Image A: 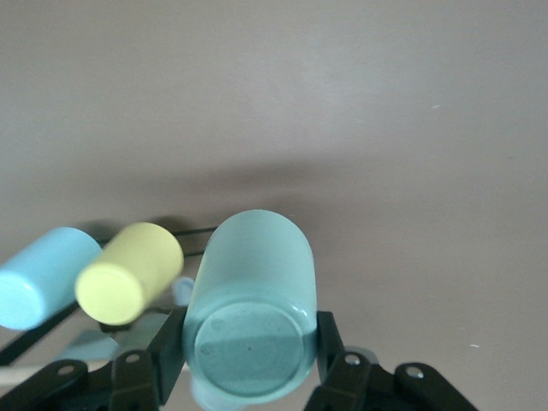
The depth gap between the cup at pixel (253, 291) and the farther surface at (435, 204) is 10.6 inches.
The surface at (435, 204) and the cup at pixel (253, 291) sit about 13.4 inches from each other.
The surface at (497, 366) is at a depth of 17.9 inches.
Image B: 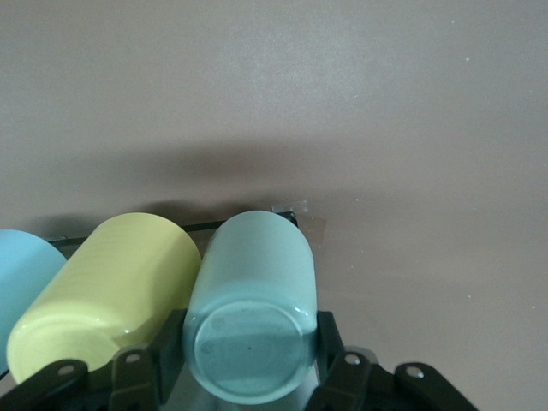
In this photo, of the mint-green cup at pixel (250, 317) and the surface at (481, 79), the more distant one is the surface at (481, 79).
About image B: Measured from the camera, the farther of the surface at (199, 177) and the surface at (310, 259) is the surface at (199, 177).
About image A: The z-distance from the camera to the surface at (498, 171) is 15.5 inches.
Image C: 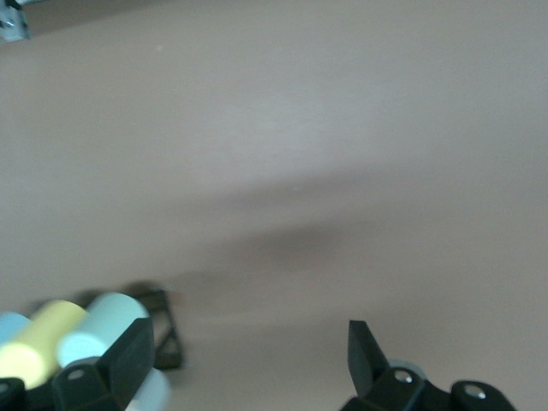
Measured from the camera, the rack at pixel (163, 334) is 20.6 inches away.
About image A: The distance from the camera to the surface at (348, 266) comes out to 16.8 inches.
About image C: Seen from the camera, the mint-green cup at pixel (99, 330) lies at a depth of 15.1 inches.
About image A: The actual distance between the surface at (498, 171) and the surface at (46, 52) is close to 21.6 inches.
